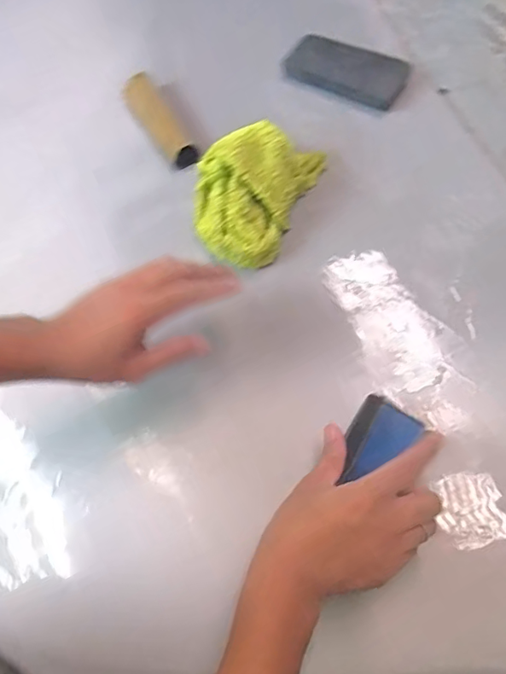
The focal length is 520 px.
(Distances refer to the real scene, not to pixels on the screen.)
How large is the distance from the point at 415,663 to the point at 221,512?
0.666ft

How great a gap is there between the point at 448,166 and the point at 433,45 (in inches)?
7.42

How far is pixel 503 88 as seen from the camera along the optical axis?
59.4 centimetres

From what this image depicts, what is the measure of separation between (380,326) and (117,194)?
1.081 feet

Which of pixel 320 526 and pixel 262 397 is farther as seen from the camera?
pixel 262 397

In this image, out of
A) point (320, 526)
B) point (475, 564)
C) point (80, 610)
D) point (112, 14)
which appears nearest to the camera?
point (320, 526)

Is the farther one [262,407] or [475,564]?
[262,407]

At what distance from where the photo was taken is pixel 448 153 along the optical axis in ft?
1.85

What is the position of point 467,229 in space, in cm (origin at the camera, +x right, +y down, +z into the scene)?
(21.7, -10.9, 53.1)

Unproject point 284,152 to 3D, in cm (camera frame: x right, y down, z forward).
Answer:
(3.1, -18.3, 52.0)

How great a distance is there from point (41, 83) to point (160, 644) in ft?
2.30

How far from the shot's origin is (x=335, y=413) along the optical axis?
0.49 m

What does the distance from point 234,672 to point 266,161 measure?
1.391 ft

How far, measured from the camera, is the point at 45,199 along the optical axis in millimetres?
608

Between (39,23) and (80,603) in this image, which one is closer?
(80,603)

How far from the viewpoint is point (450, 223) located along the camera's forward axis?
535 millimetres

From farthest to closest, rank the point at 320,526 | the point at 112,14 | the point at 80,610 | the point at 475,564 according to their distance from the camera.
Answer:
the point at 112,14 → the point at 80,610 → the point at 475,564 → the point at 320,526

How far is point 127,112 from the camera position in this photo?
631 millimetres

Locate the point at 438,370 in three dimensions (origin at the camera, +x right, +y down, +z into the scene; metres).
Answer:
(0.172, 0.031, 0.487)

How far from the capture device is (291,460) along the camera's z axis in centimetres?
49.5

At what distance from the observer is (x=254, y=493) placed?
49.5 cm

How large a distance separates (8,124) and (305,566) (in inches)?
25.90

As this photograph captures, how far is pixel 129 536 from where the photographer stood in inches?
19.55
